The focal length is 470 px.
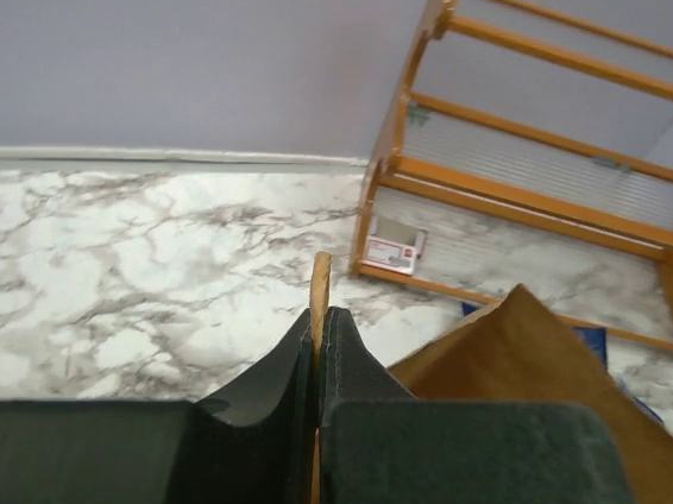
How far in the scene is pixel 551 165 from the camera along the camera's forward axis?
1.816ft

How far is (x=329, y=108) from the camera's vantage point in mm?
640

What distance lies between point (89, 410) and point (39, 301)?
1.738 feet

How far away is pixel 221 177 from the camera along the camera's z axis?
0.632 metres

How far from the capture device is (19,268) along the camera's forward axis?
494 millimetres

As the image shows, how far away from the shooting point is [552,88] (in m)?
0.686

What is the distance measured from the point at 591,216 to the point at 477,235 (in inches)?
7.25

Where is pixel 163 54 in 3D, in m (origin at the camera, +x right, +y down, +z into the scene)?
(-0.197, -0.225, 0.535)

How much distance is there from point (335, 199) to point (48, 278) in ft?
1.174

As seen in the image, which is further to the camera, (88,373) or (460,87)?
(460,87)

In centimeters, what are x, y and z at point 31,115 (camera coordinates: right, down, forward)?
(-36.8, -16.4, 56.7)

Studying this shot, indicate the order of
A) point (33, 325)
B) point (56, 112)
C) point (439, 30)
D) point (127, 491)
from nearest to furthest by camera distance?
point (127, 491) → point (439, 30) → point (33, 325) → point (56, 112)

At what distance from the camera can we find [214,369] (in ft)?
1.555

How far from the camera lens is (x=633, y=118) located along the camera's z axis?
2.534 ft

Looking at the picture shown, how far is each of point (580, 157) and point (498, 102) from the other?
0.165 metres

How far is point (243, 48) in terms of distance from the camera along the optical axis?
548 mm

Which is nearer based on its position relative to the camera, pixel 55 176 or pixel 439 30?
pixel 439 30

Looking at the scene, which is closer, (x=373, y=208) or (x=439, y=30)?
(x=439, y=30)

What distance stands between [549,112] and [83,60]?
647 mm

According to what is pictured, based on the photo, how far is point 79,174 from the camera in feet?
1.919

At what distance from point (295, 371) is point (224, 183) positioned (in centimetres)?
56.5

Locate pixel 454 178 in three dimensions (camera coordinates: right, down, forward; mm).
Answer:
(124, -76, 487)

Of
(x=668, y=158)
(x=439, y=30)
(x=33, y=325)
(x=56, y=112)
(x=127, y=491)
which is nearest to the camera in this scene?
(x=127, y=491)
